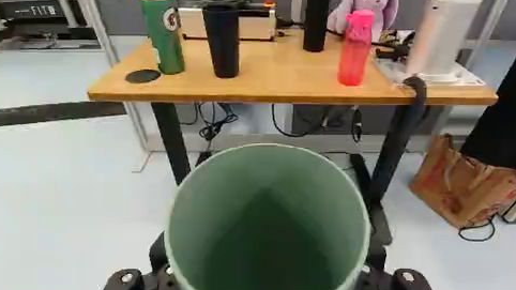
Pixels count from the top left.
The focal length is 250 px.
If the black tumbler and the pink bottle at (354, 50) swapped places, which way would the black tumbler have to move across the image, left or right?
=> right
Moving sideways, through which edge could the pink bottle at (354, 50) leave the frame after the shorter trip: left or right?
=> right
